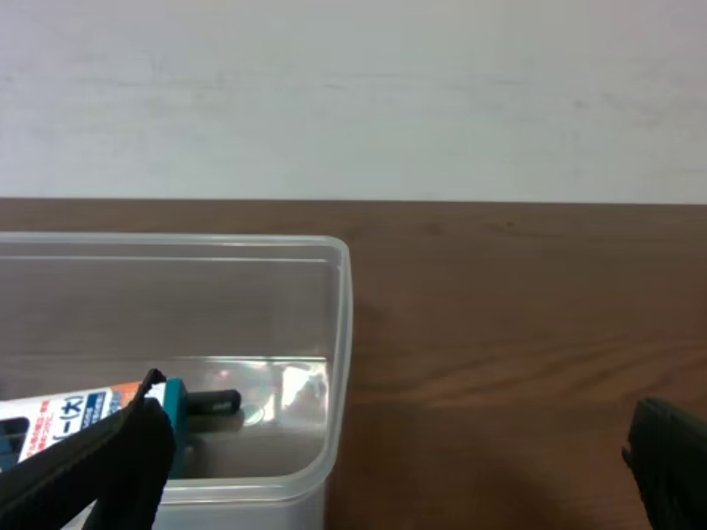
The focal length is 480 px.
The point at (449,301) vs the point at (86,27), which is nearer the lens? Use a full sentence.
Looking at the point at (449,301) and the point at (86,27), what sits nearer the lens is the point at (449,301).
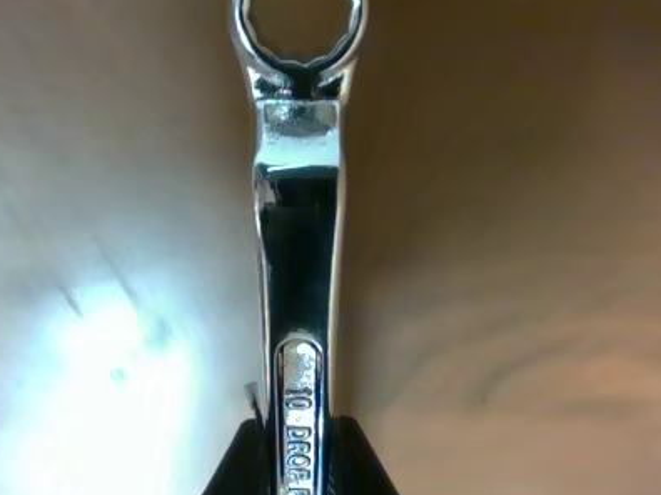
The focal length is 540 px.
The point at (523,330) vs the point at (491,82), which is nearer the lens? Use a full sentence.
Looking at the point at (523,330) and the point at (491,82), what sits nearer the lens is the point at (491,82).
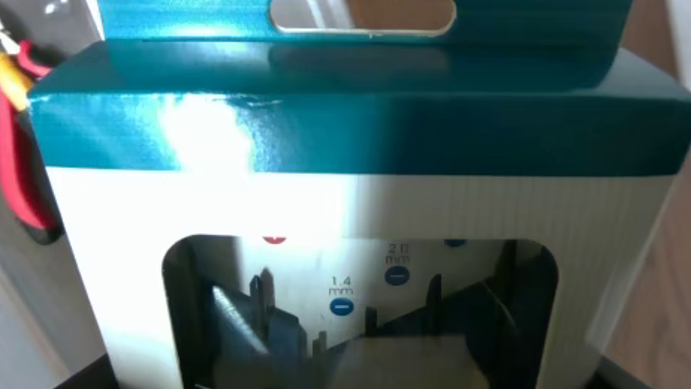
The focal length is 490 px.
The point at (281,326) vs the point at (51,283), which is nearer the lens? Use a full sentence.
Looking at the point at (281,326) and the point at (51,283), what sits nearer the lens is the point at (281,326).
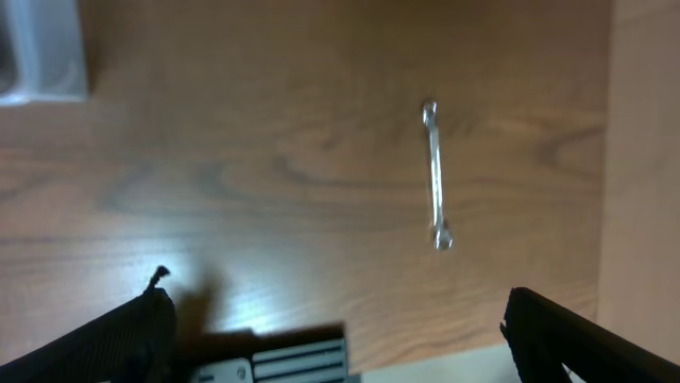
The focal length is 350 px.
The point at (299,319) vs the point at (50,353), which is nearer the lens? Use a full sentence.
Looking at the point at (299,319) and the point at (50,353), what sits nearer the lens is the point at (50,353).
